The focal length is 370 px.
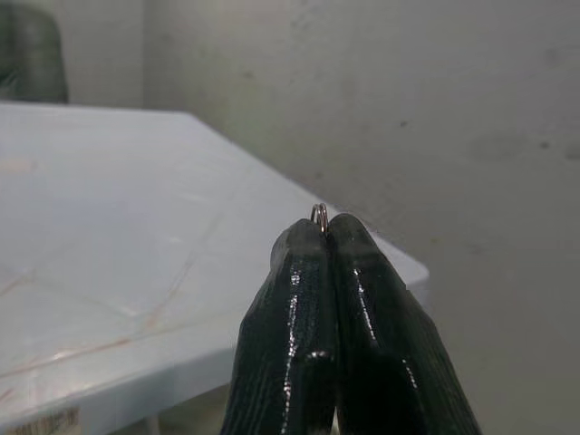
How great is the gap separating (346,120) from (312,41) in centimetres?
24.1

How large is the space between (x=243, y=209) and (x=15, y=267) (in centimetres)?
23.8

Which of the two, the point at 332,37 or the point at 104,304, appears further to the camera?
the point at 332,37

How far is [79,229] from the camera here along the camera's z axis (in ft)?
1.143

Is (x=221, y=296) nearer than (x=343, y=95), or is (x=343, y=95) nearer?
(x=221, y=296)

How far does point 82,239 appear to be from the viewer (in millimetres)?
333

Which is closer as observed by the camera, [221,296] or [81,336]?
[81,336]

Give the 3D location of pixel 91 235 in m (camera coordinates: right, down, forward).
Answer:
(-0.185, 0.018, 0.342)

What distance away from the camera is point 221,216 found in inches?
16.80

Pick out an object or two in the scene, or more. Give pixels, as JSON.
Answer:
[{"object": "small metal key ring", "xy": [319, 213]}]

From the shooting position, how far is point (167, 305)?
27.4 cm

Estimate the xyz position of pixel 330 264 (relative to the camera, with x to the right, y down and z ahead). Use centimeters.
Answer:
(0.9, 1.0, 7.8)

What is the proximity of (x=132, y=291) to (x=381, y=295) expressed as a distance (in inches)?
10.25

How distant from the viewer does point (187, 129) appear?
83.2 centimetres

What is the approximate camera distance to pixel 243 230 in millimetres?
404

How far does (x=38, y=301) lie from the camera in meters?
0.255

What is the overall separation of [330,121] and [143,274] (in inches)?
28.02

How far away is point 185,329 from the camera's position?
0.255 metres
